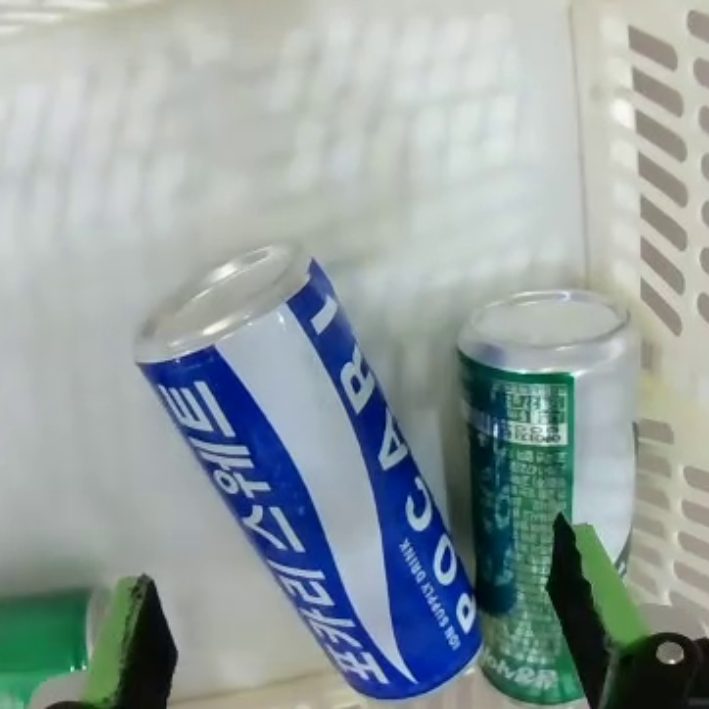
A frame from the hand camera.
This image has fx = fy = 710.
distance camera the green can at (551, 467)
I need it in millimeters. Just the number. 183
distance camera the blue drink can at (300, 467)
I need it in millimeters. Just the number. 164
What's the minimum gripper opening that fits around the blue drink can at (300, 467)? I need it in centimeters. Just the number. 4.7
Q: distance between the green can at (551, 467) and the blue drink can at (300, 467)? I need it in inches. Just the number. 2.7
